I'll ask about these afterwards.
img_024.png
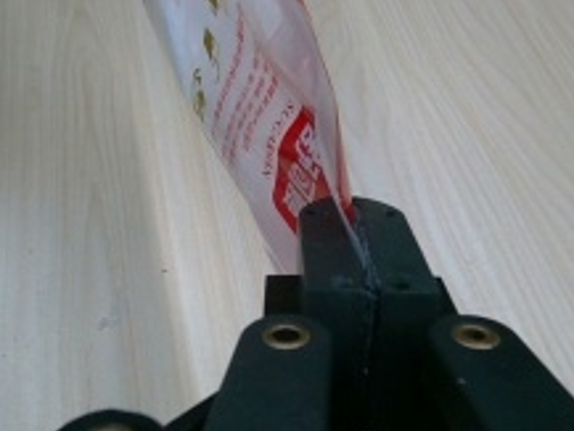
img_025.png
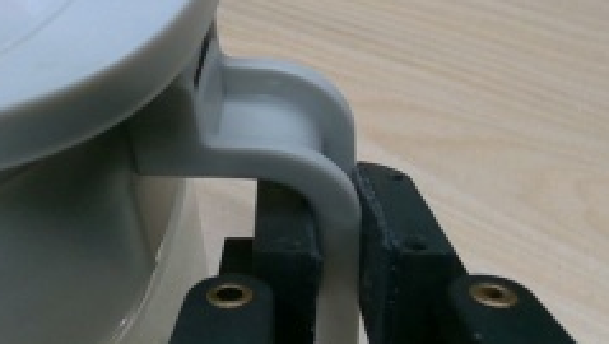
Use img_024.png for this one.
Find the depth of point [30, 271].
30.6 centimeters
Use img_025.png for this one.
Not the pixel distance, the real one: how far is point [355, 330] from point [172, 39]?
6.5 centimeters
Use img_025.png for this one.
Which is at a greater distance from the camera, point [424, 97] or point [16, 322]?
point [424, 97]
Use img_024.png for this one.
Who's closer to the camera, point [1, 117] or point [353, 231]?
point [353, 231]
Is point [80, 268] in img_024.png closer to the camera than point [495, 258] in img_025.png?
no
